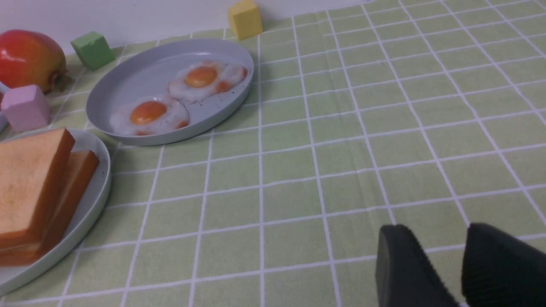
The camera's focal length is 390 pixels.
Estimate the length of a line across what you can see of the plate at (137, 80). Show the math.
Physical size: about 18.2 cm
Opposite edges: (88, 119), (253, 67)
Apparent size = sqrt((253 - 88)^2 + (119 - 67)^2) = 173 px
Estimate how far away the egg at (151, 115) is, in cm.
41.0
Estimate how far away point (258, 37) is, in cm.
50.7
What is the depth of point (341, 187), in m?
0.304
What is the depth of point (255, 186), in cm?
32.0
